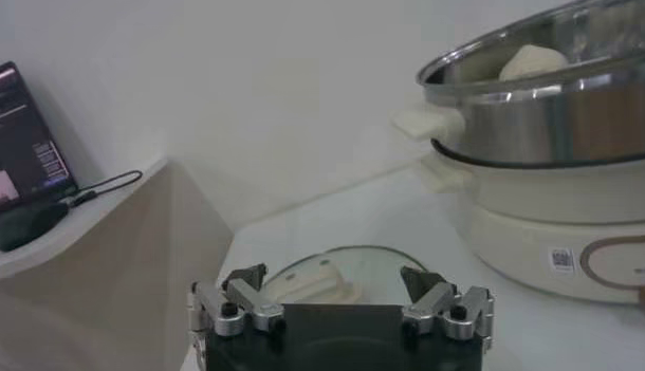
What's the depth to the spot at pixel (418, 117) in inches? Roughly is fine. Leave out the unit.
13
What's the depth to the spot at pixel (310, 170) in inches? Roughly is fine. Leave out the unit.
28
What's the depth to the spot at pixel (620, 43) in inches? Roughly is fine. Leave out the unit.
16
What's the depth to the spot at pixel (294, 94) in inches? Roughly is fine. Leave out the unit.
26
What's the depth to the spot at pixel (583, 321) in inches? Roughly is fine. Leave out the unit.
12
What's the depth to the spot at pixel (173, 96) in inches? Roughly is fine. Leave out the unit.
26
